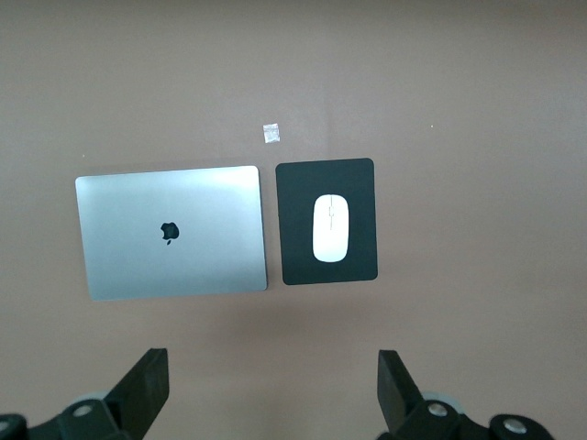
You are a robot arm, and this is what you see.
Any idea how wide the silver laptop is?
About 8.2 in.

Jaw opening for the white mouse?
About 2.3 in.

wondering how long the silver laptop is
About 12.0 in.

What length does the white mouse have?
About 4.5 in.

